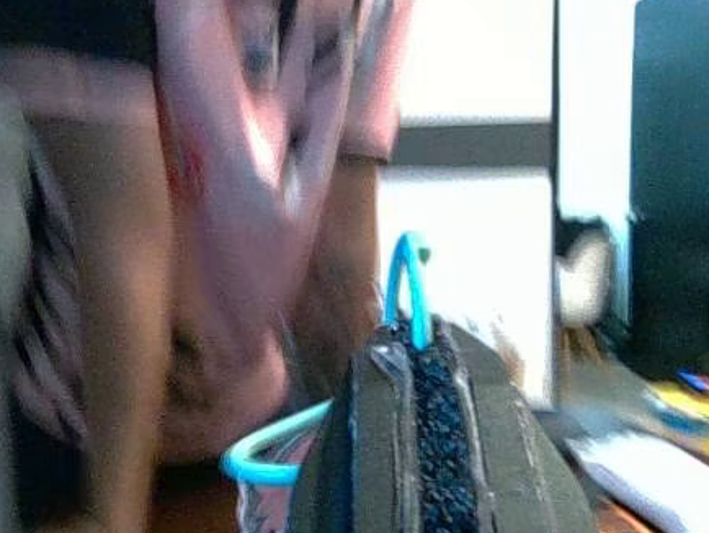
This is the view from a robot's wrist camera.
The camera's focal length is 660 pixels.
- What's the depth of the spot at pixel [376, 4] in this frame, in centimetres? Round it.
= 61
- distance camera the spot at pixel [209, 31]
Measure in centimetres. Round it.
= 48
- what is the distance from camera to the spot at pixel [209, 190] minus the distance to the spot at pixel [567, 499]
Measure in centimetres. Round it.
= 47
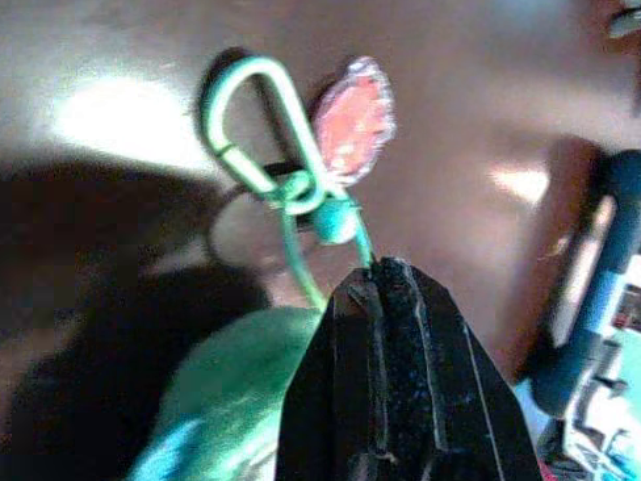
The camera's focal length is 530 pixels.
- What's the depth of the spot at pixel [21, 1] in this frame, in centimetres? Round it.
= 7
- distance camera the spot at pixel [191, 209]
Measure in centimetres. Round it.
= 11
